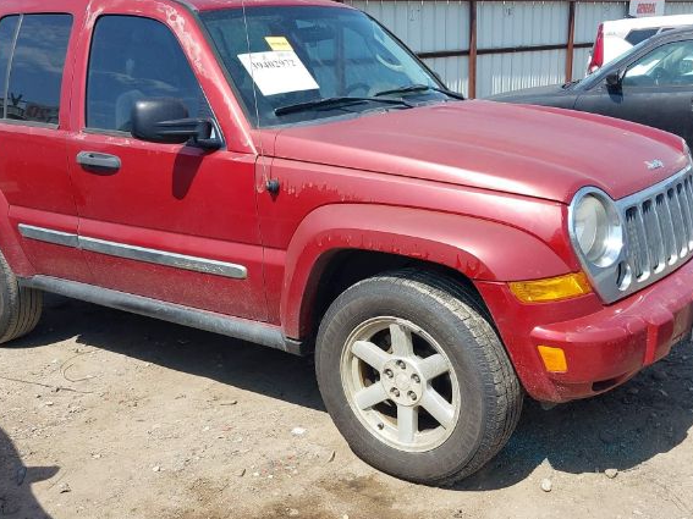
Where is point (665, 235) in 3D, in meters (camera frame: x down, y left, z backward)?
(-0.10, -1.31, -3.62)

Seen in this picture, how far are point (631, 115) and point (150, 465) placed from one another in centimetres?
561

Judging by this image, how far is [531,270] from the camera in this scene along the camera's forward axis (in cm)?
309

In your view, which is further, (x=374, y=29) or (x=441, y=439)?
(x=374, y=29)

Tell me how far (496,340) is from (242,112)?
1.45 m

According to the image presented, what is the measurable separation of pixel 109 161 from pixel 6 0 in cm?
139

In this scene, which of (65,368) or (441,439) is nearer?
(441,439)

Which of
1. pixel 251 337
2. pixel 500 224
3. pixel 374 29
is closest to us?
pixel 500 224

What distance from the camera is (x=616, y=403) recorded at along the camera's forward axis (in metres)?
4.18

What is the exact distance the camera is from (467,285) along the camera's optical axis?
3.37m

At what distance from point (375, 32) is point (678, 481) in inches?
106

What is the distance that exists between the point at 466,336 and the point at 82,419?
2.11 meters

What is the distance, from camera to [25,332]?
17.3ft

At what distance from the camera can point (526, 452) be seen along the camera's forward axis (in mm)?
3781

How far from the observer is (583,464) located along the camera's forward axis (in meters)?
3.67

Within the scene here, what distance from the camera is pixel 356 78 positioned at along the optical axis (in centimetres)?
425

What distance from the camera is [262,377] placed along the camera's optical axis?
15.4 ft

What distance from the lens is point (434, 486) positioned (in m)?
3.53

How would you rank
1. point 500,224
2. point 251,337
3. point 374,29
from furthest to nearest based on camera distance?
point 374,29
point 251,337
point 500,224

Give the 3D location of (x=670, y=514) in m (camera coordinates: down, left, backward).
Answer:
(0.96, -1.21, -3.29)

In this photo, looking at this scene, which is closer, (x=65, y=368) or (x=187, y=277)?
(x=187, y=277)

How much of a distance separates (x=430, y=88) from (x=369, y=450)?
198 centimetres

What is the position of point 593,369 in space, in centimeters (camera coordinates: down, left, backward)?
(39, -87, -310)
